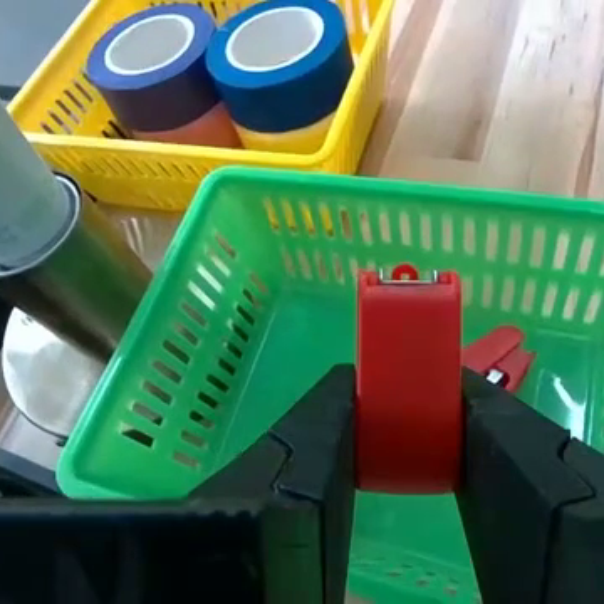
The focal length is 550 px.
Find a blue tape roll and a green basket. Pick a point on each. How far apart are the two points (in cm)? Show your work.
Blue tape roll: pixel (279, 56), depth ≈ 22.9 cm
Green basket: pixel (581, 270), depth ≈ 17.4 cm
Difference in the image plane ≈ 14.1 cm
Depth difference = 22.9 − 17.4 = 5.5 cm
Straight-line distance = √(difference in the image plane² + depth difference²) = √(14.1² + 5.5²) = 15.1 cm
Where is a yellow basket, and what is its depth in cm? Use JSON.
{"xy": [141, 175], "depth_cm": 22.7}
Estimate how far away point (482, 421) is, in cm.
8.2
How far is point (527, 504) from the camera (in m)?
0.068
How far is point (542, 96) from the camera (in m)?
0.265
